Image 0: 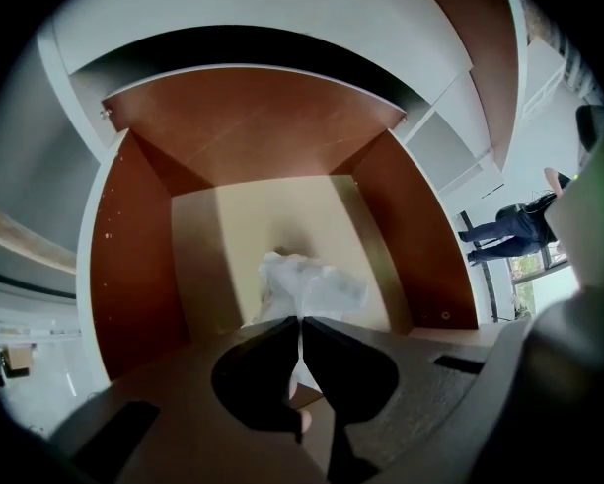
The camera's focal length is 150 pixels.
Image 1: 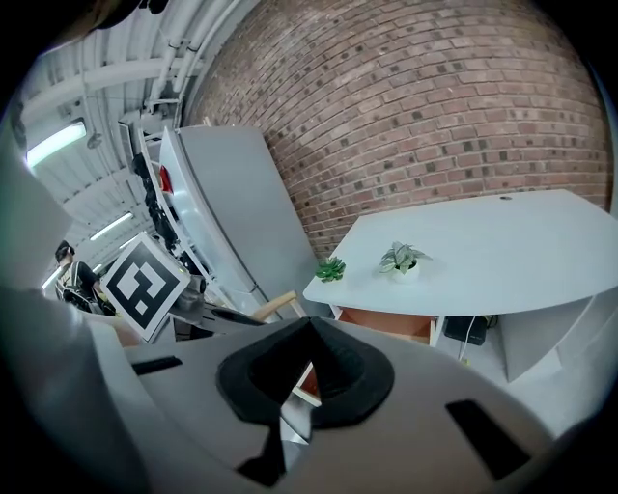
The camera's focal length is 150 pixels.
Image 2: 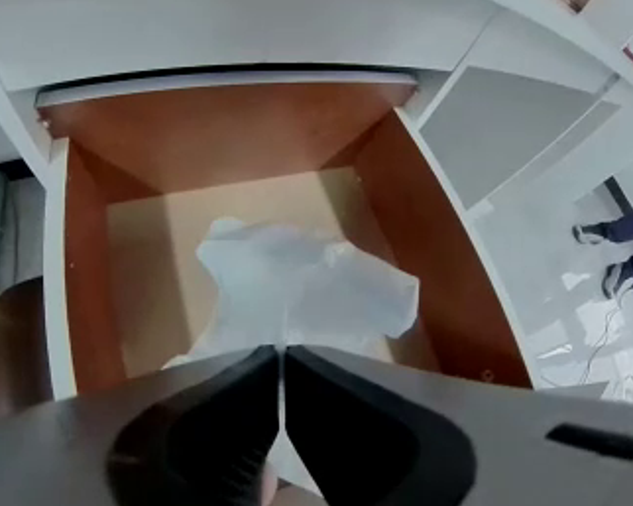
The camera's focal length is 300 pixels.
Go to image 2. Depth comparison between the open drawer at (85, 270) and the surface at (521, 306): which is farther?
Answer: The surface at (521, 306).
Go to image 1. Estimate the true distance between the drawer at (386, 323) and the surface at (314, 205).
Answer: 78.8 cm.
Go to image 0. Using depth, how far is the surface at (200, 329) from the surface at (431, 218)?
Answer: 27.8 cm.
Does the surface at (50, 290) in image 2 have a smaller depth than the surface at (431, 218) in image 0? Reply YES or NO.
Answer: YES.
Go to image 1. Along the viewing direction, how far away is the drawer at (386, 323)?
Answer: 40.2 cm.
